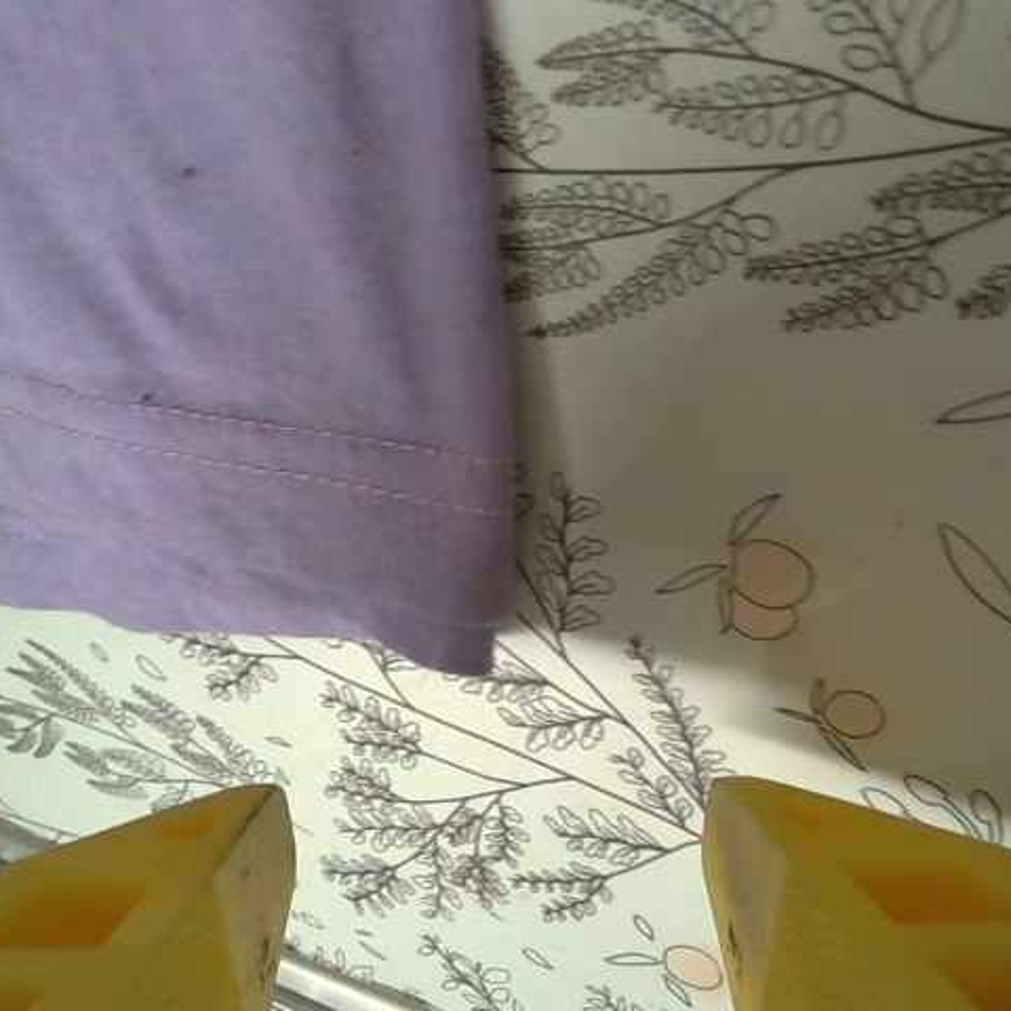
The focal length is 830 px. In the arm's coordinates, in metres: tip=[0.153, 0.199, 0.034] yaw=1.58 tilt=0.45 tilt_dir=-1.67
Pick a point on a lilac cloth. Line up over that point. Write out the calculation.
Lilac cloth: at (156, 338)
Where the gripper would land: (576, 696)
Error right in the image ≈ -0.064 m
Error up in the image ≈ 0.047 m
Image right, in the arm's axes = (cos(yaw), sin(yaw)) = (cos(1.58), sin(1.58)) = (-0.009, 1.000)
Image up, in the arm's axes = (-sin(yaw), cos(yaw)) = (-1.000, -0.009)
Move = error right × image right + error up × image up = -0.064 × (-0.009, 1.000) + 0.047 × (-1.000, -0.009) = (-0.046, -0.064) m
New position = tip + move = (0.153, 0.199) + (-0.046, -0.064) = (0.107, 0.135) m
Distance to move = √((-0.046)² + (-0.064)²) = 0.079 m
Lined up to begin with (within 0.02 m)? 0.079 ≥ 0.02, so no
